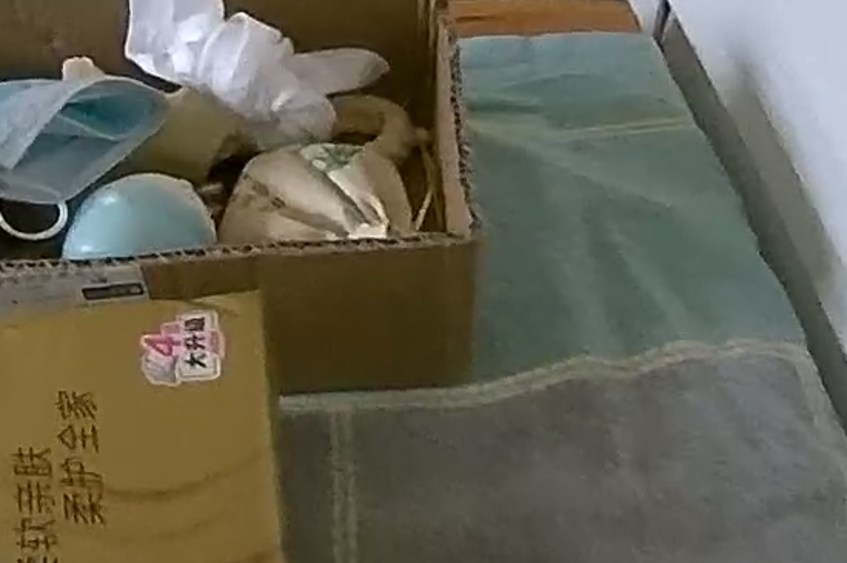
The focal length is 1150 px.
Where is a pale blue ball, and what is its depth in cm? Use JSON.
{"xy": [143, 213], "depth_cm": 32.4}
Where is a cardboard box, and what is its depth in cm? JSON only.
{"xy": [358, 317], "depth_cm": 31.9}
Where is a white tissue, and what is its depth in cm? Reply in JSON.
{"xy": [281, 88], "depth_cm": 36.0}
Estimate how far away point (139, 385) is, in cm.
26.9
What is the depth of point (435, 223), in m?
0.366
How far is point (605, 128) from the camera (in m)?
0.435
